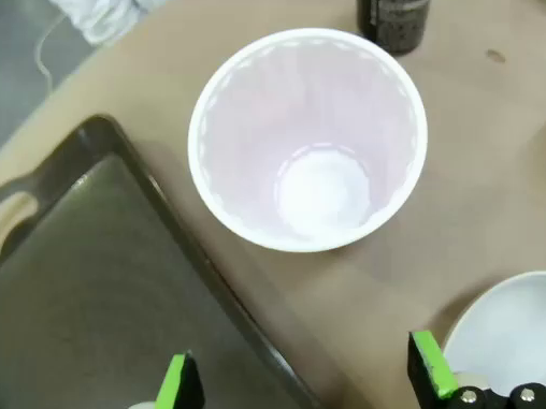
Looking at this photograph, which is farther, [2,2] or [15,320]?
[2,2]

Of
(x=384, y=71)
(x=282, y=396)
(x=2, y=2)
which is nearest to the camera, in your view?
(x=384, y=71)

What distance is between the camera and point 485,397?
8.5 cm

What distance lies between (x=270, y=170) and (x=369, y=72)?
90 mm

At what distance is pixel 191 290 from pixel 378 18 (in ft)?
0.706

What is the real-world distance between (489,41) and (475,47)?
0.059ft

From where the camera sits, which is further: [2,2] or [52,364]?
[2,2]

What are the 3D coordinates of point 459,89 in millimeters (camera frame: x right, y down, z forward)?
(138, -85, 258)

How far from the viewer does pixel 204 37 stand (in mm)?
281

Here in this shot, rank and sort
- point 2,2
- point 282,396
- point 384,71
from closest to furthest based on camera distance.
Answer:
point 384,71 < point 282,396 < point 2,2

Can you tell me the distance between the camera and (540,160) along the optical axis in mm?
243

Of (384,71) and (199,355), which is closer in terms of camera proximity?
(384,71)

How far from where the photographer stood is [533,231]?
0.234m

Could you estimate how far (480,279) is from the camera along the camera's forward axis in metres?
0.230

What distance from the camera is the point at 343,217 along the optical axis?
9.23 inches

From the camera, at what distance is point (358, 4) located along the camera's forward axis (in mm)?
238

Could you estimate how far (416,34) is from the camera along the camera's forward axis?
246mm

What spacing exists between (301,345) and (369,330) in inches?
1.70

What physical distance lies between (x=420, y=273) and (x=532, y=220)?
0.096 metres

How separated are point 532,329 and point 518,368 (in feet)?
0.087

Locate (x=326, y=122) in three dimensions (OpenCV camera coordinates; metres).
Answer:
(0.031, -0.048, 0.222)

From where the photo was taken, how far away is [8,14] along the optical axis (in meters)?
1.569

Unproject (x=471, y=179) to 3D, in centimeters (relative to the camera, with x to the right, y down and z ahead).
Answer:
(13.6, -1.7, 24.4)
